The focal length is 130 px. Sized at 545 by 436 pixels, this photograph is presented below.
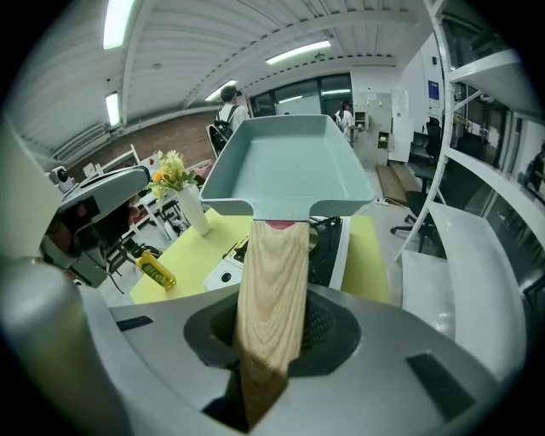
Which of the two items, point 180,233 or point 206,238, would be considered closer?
point 206,238

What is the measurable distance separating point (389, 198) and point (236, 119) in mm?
2273

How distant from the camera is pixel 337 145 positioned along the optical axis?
0.478ft

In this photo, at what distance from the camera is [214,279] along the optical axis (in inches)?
9.76

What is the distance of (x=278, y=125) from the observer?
0.17 metres

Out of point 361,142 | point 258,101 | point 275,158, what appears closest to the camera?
point 275,158

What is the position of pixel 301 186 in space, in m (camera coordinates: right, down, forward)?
(0.031, -0.036, 0.142)

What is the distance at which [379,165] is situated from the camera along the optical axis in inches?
100.17

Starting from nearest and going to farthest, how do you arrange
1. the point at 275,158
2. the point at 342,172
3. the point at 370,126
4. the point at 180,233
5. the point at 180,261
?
the point at 342,172 < the point at 275,158 < the point at 180,261 < the point at 180,233 < the point at 370,126

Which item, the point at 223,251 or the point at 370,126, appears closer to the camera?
the point at 223,251

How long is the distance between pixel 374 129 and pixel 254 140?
364.9cm

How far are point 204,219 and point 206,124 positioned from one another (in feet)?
16.82

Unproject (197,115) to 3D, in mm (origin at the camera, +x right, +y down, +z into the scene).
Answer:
(-2650, -3527, 3345)

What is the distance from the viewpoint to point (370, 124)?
218.4 centimetres

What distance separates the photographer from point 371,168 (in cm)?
267.0

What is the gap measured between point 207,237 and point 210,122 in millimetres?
5285

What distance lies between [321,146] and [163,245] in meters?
2.73

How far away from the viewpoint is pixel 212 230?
539mm

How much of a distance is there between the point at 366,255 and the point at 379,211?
1.68 meters

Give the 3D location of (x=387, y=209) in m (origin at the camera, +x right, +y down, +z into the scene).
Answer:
(1.587, -0.114, 1.467)

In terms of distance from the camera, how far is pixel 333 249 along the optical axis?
0.853ft

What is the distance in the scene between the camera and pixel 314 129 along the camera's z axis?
171mm
